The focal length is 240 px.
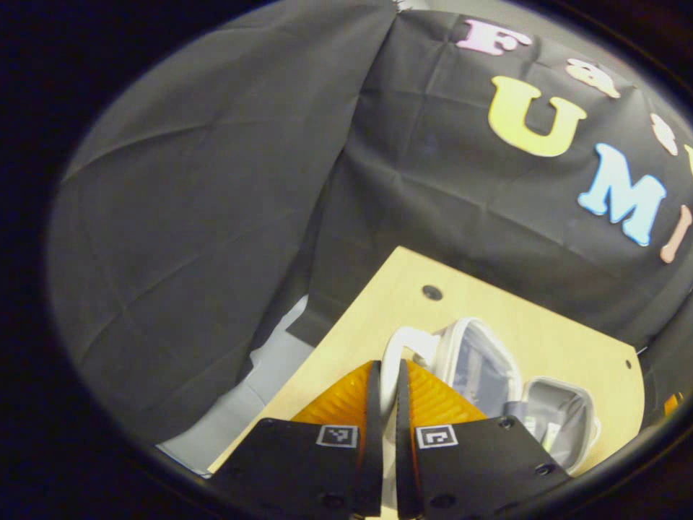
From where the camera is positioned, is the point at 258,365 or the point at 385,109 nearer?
the point at 385,109

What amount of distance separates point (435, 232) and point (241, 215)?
74.5cm

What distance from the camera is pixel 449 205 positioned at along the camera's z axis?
0.82m

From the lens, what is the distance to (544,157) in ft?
1.73

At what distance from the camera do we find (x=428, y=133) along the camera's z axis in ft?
2.44

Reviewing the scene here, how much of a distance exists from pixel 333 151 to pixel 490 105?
69.1 cm

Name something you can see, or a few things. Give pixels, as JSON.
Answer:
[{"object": "suitcase lid", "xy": [477, 365]}, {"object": "shell", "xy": [562, 422]}]

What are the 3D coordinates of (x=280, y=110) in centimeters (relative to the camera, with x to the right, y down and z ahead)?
(-24.4, -54.4, 58.0)

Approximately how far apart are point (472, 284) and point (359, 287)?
2.207ft

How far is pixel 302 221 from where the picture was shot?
0.98 m

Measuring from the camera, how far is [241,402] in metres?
0.82

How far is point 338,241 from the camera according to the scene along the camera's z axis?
47.00 inches

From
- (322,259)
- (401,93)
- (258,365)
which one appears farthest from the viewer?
(322,259)

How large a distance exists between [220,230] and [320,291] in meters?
0.84

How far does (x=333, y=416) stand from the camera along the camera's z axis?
0.257 ft

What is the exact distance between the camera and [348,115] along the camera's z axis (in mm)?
853

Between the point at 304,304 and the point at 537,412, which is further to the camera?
the point at 304,304

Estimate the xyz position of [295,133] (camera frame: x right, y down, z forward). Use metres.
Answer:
(-0.203, -0.502, 0.697)
